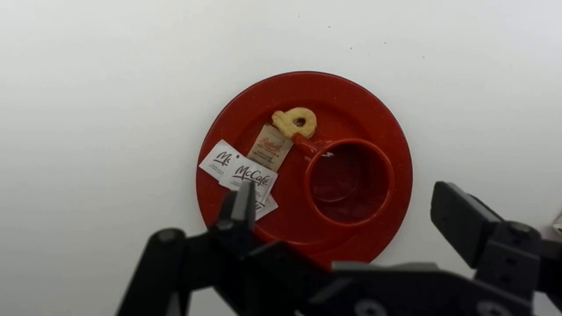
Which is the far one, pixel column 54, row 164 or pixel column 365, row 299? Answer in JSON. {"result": "pixel column 54, row 164"}
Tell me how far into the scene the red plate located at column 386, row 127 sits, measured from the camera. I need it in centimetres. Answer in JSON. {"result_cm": 37.8}
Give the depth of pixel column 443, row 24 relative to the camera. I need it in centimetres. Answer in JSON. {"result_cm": 39.3}
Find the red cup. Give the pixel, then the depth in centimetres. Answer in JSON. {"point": [349, 184], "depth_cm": 40.1}
